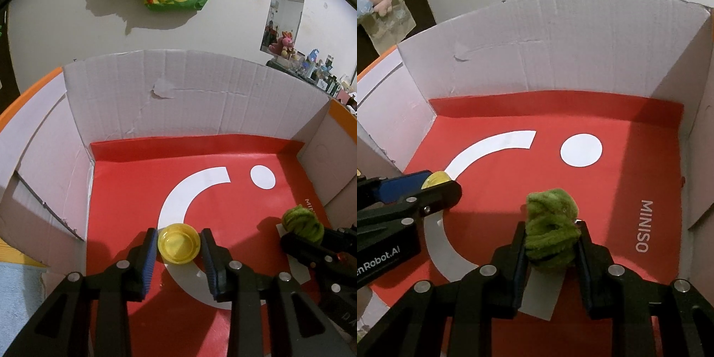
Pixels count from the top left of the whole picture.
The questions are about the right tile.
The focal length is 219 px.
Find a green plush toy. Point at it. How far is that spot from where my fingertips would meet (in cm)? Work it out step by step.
Where the fingertips would meet: pixel (551, 232), depth: about 12.9 cm
Green plush toy: pixel (550, 227), depth: about 10.5 cm
Ahead = object depth - fingertip depth = 10.5 - 12.9 = -2.4 cm
Right of the fingertips: about -0.1 cm
Down from the fingertips: about -1.0 cm
Total distance = sqrt(ahead^2 + right^2 + down^2) = sqrt((-2.4)^2 + (-0.1)^2 + (-1.0)^2) = 2.6 cm
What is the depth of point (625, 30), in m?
0.12
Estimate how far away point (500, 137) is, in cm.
20.3
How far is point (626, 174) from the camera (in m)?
0.15
